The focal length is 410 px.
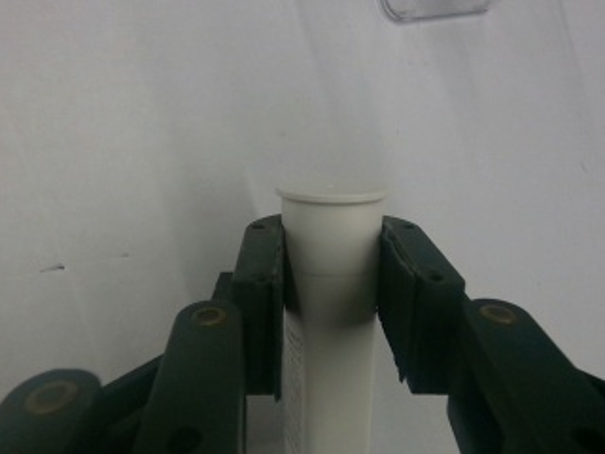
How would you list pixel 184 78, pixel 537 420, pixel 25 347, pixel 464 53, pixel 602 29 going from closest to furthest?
pixel 537 420
pixel 25 347
pixel 184 78
pixel 464 53
pixel 602 29

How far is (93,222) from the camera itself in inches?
4.77

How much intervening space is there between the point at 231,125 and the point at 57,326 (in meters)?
0.08

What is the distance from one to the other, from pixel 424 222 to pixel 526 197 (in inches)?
2.22

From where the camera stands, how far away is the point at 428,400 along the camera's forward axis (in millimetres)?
159

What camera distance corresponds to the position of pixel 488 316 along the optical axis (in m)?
0.07

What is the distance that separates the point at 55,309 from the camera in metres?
0.12

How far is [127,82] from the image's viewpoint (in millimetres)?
127

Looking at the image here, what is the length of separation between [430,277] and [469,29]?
148mm

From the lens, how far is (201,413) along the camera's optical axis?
0.05 meters

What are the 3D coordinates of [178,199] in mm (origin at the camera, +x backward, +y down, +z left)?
(-130, -9, 40)

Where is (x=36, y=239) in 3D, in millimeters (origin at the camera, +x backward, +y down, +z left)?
(-115, 3, 76)

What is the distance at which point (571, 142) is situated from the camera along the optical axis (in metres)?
0.20

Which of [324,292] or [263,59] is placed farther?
[263,59]

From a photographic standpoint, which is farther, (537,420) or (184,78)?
(184,78)

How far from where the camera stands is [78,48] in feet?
0.40

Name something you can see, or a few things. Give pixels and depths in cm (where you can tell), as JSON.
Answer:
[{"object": "clear box", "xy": [435, 6]}, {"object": "white tube", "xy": [331, 284], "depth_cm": 9.2}]

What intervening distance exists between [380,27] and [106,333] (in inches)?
5.82
